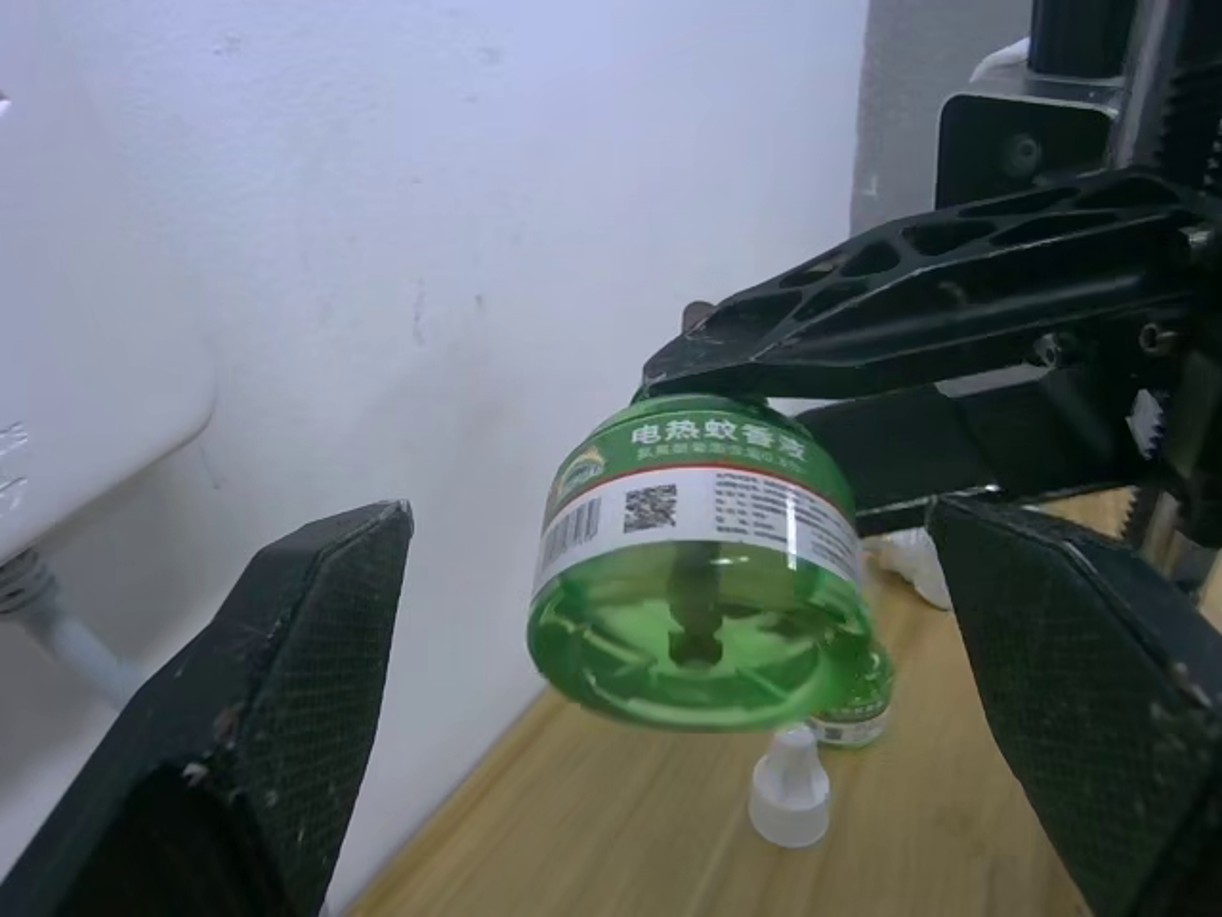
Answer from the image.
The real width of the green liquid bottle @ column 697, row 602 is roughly four centimetres.
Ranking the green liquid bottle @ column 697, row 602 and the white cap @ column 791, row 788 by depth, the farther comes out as the white cap.
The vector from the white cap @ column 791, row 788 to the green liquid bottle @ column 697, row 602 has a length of twenty-one centimetres.
